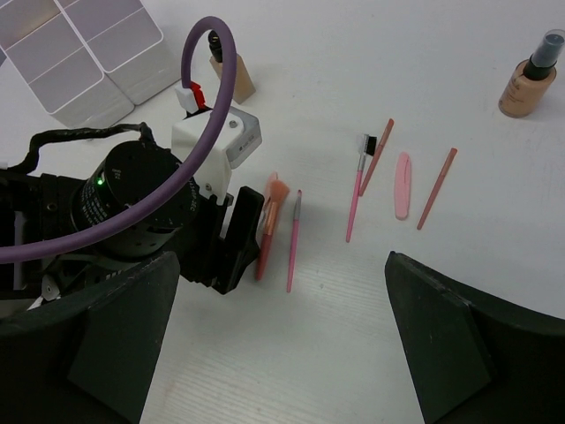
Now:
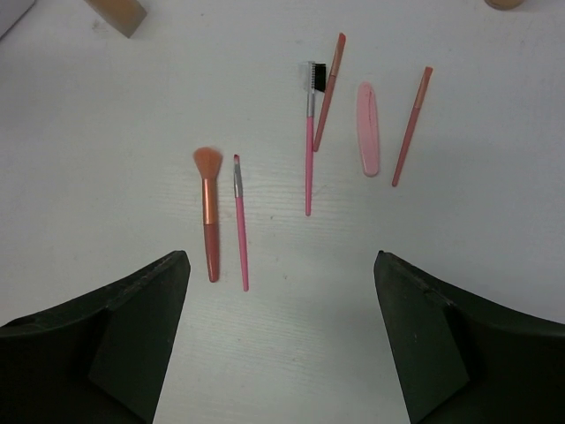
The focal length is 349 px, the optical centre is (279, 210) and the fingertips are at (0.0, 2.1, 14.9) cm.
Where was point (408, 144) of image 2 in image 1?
[433, 200]
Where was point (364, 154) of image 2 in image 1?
[397, 203]
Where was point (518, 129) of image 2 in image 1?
[523, 200]
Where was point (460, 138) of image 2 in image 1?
[475, 201]
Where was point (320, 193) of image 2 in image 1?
[359, 227]
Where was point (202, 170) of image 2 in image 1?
[272, 195]
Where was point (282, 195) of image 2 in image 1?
[329, 225]
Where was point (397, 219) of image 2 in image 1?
[418, 255]
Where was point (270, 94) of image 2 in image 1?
[332, 152]
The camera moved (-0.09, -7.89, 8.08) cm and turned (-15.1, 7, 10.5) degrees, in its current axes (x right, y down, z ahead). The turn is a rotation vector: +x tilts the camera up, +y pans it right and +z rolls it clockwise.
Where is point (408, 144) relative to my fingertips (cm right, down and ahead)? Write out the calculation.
Match in image 1: (433, 200)
Lens distortion: small
Corrected for the turn = (433, 200) rotated by (15.1, -7, -10.5) degrees = (378, 83)
Parallax in y = 83 − 144 = -61 px
Pixels from centre = 83 − 210 = -127 px
Depth = (focal length × move down − pixels from centre × move ahead) / parallax = (349 × (-7.89) − (-127) × 8.08) / (-61) = (-2753.61 − (-1026.16)) / (-61) = -1727.45 / (-61) = 28.3 cm
Right of the camera = (x − centre x) × depth / focal length = (408 − 279) × 28.3 / 349 = 10.5 cm
Down from the camera = (y − centre y) × depth / focal length = (144 − 210) × 28.3 / 349 = -5.4 cm
Offset = (right, down, depth) − fingertips = (10.5, -5.4, 28.3) − (0.0, 2.1, 14.9) = (10.5, -7.5, 13.4) cm
Between the fingers? no
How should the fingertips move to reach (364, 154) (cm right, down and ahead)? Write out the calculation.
Match in image 1: (397, 203)
Lens distortion: small
Corrected for the turn = (397, 203) rotated by (15.1, -7, -10.5) degrees = (344, 92)
Parallax in y = 92 − 154 = -62 px
Pixels from centre = 92 − 210 = -118 px
Depth = (focal length × move down − pixels from centre × move ahead) / parallax = (349 × (-7.89) − (-118) × 8.08) / (-62) = (-2753.61 − (-953.44)) / (-62) = -1800.17 / (-62) = 29.0 cm
Right of the camera = (x − centre x) × depth / focal length = (364 − 279) × 29.0 / 349 = 7.1 cm
Down from the camera = (y − centre y) × depth / focal length = (154 − 210) × 29.0 / 349 = -4.7 cm
Offset = (right, down, depth) − fingertips = (7.1, -4.7, 29.0) − (0.0, 2.1, 14.9) = (7.1, -6.8, 14.1) cm
Between the fingers? no
